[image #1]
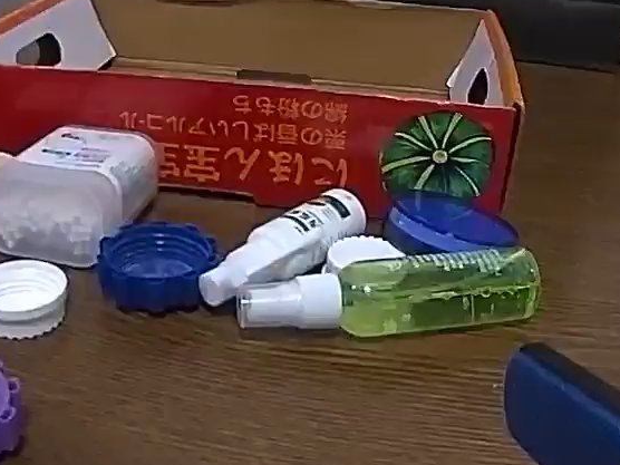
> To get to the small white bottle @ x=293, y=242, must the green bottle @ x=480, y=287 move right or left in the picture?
left
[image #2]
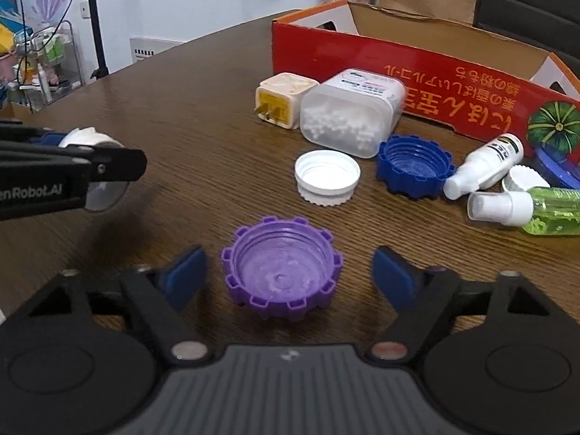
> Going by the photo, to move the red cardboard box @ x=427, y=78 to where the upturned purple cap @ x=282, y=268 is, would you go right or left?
left
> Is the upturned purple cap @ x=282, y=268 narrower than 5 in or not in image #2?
yes
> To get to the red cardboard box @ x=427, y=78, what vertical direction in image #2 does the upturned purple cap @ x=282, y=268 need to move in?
up
